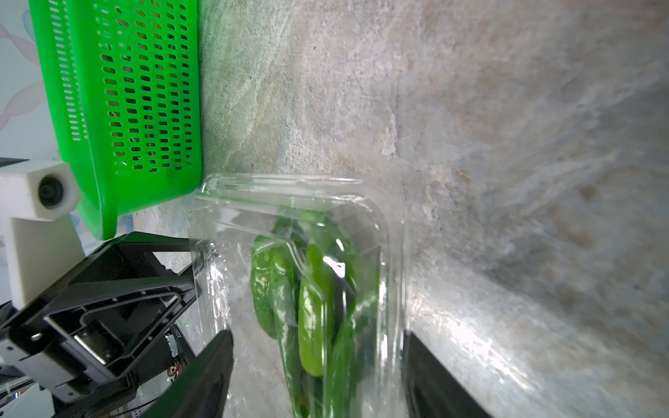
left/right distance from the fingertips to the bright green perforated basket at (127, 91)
Left by 158 mm.
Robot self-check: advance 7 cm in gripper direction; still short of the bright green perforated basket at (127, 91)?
Yes.
